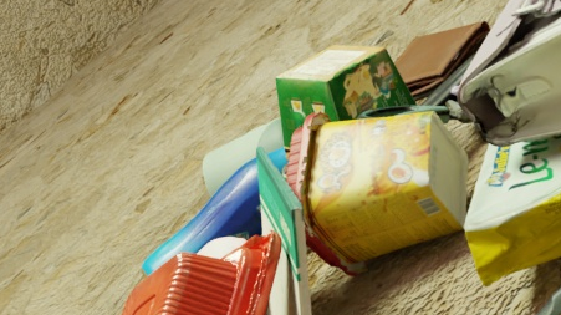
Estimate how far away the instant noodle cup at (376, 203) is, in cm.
93.2
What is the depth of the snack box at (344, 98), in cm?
107.7
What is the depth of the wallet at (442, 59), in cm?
129.5
